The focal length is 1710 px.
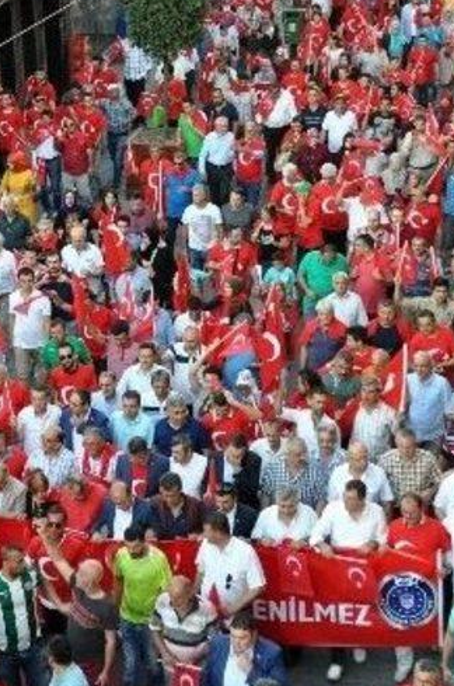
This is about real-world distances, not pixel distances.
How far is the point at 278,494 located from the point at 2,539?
6.45 feet

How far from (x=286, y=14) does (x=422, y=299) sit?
1320 cm

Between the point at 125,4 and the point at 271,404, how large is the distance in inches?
692

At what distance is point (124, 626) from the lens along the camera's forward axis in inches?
423

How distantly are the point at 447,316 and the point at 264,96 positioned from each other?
947 centimetres

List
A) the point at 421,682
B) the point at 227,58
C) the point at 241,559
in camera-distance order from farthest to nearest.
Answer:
the point at 227,58 → the point at 241,559 → the point at 421,682

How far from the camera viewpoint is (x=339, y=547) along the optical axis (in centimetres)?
1104

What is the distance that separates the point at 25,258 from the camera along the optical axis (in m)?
16.1

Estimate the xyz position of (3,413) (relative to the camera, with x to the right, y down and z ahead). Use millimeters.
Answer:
(-1758, 551, 13418)

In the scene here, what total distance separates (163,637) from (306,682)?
1667 mm

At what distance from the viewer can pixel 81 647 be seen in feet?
34.1

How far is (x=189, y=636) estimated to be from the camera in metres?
10.1

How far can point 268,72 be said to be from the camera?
79.8ft

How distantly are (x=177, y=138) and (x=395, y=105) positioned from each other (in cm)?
301

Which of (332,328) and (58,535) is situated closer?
(58,535)

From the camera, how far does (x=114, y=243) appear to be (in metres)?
16.5

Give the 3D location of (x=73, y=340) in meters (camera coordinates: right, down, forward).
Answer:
(-1.29, -0.02, 14.34)

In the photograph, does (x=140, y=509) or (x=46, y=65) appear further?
(x=46, y=65)

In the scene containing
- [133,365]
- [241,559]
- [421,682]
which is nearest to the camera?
[421,682]

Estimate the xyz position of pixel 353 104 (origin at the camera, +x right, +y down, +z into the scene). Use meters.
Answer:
(1.54, -2.90, 20.92)

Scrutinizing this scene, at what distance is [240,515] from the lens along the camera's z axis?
11.6 m

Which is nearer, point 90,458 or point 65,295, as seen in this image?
point 90,458

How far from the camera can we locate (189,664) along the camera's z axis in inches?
397
